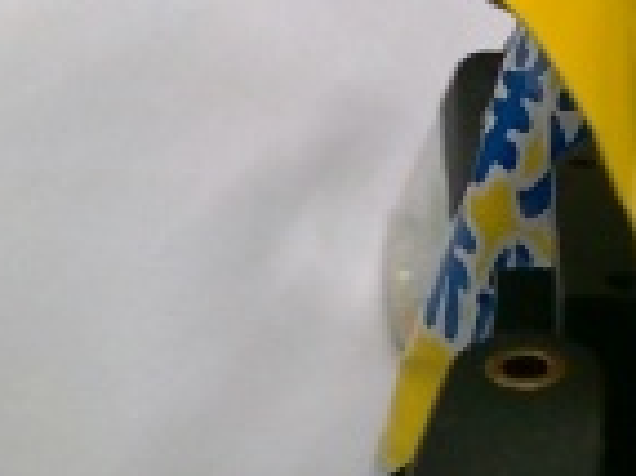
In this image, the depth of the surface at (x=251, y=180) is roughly 36 cm.
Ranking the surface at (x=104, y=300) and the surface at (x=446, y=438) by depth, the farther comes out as the surface at (x=104, y=300).
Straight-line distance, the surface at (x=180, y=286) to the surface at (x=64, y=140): 7 cm.
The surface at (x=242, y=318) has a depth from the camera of 32 cm.
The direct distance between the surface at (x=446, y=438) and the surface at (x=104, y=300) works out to 26 cm.
